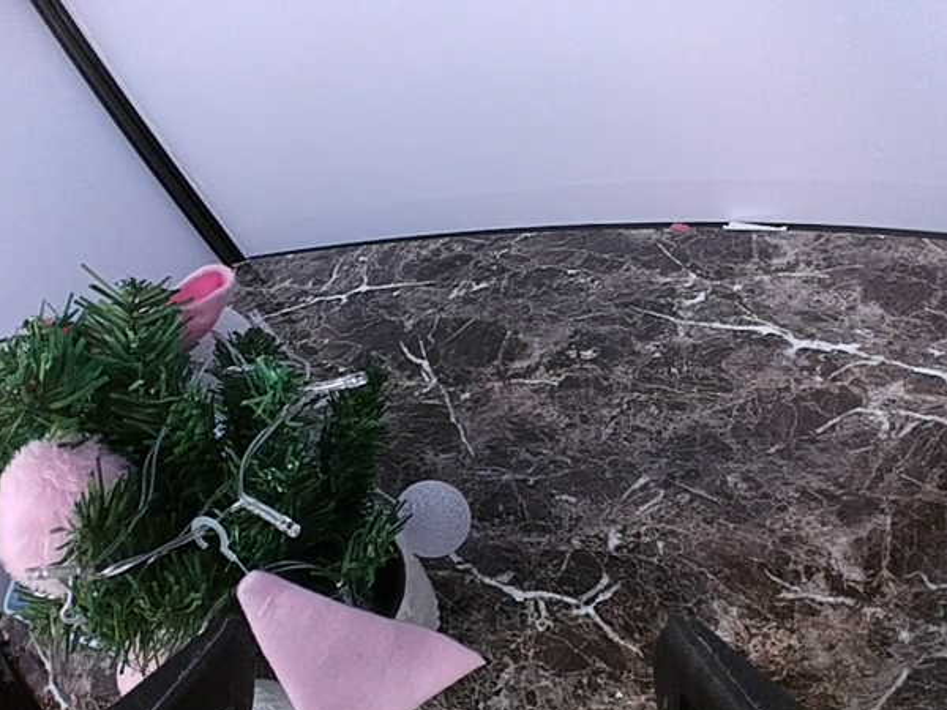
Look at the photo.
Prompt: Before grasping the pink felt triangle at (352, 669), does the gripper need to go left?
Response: yes

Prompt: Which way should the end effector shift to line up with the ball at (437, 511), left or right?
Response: left

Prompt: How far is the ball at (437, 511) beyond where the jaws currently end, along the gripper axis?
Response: 205 mm

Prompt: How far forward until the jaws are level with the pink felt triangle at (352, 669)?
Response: 53 mm

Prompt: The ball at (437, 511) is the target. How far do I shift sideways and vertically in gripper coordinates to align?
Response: 11 mm to the left; 133 mm down

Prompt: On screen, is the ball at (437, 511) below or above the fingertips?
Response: above

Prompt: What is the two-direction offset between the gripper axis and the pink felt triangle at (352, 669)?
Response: 38 mm to the left; 87 mm down

